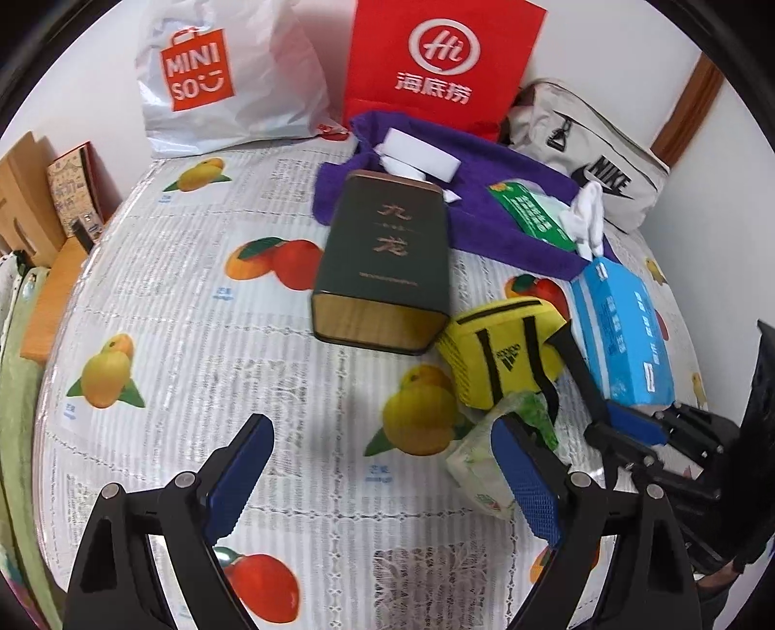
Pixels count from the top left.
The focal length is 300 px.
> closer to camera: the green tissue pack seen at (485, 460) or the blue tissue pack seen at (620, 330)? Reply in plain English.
Between the green tissue pack seen at (485, 460) and the blue tissue pack seen at (620, 330), the lens is nearest to the green tissue pack.
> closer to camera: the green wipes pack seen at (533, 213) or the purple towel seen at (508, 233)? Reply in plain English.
Between the green wipes pack seen at (533, 213) and the purple towel seen at (508, 233), the lens is nearest to the purple towel.
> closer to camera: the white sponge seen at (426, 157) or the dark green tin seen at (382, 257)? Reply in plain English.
Between the white sponge seen at (426, 157) and the dark green tin seen at (382, 257), the lens is nearest to the dark green tin.
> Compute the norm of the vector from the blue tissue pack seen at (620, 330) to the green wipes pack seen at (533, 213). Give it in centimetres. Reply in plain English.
In the real scene, the blue tissue pack seen at (620, 330) and the green wipes pack seen at (533, 213) are separated by 17.8 cm, point to point.
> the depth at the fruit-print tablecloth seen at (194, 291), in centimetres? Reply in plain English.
Measured from the camera, the fruit-print tablecloth seen at (194, 291) is 20.4 cm away.
